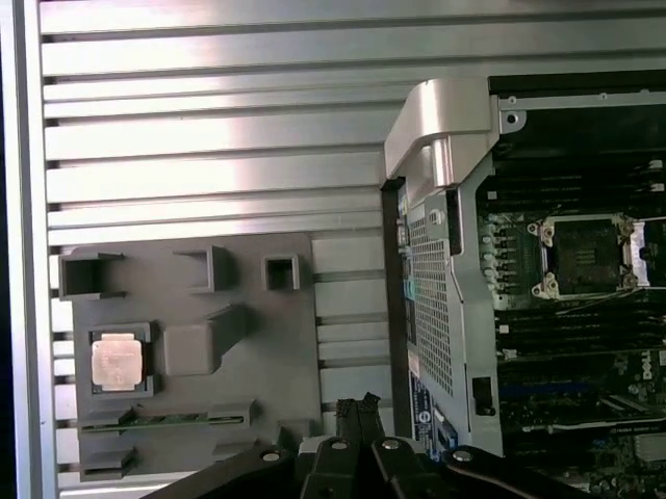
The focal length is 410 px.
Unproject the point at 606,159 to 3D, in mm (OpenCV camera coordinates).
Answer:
(247, -86, 367)

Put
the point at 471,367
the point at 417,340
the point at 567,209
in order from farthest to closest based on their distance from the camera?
the point at 567,209, the point at 417,340, the point at 471,367

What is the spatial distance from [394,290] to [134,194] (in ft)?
0.830

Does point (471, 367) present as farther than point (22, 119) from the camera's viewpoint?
No

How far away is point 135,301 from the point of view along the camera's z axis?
370 mm

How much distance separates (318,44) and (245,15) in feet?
0.246

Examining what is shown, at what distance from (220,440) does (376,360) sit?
0.157 m

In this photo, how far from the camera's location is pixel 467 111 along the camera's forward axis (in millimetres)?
215

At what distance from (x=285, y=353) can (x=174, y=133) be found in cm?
22.8

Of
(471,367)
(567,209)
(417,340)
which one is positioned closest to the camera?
(471,367)

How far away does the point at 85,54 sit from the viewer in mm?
382

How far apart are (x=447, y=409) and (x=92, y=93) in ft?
1.330

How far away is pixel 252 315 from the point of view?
1.223 ft

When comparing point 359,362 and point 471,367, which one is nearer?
point 471,367

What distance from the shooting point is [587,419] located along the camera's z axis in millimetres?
298

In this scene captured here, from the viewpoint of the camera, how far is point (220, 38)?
1.259 ft

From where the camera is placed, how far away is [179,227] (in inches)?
14.91

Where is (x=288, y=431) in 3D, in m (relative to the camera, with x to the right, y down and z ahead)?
(-0.038, 0.157, 0.365)

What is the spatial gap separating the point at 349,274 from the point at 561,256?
19.0 cm

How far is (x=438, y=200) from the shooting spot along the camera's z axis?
0.228m

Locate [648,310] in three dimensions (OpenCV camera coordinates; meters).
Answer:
(0.284, 0.049, 0.365)

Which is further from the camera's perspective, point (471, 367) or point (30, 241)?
point (30, 241)

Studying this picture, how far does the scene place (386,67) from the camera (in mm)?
386
